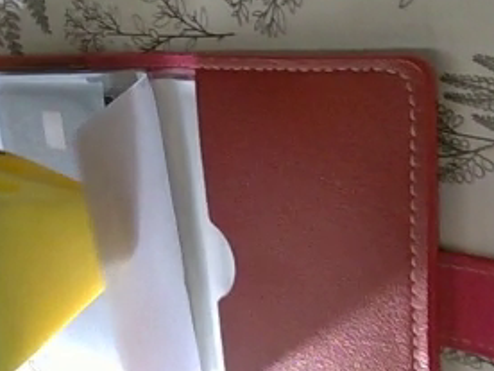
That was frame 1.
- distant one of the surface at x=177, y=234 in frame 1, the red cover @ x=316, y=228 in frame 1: the surface at x=177, y=234 in frame 1
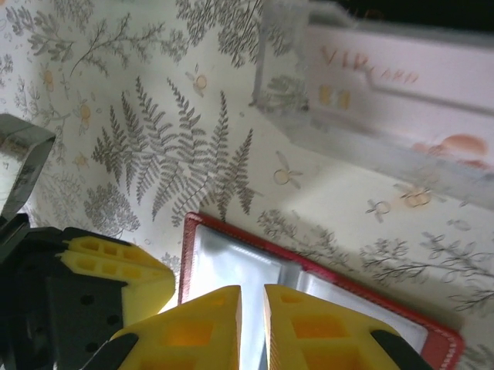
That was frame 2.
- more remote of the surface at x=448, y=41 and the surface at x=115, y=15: the surface at x=115, y=15
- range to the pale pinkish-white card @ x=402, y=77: 0.09 meters
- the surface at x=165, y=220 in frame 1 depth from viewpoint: 0.18 meters
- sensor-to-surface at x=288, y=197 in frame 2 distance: 0.16 meters
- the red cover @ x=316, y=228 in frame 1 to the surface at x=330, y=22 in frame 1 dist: 0.04 meters
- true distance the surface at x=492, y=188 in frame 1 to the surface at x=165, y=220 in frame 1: 0.08 meters
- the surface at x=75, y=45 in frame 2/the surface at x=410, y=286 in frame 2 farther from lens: the surface at x=75, y=45 in frame 2
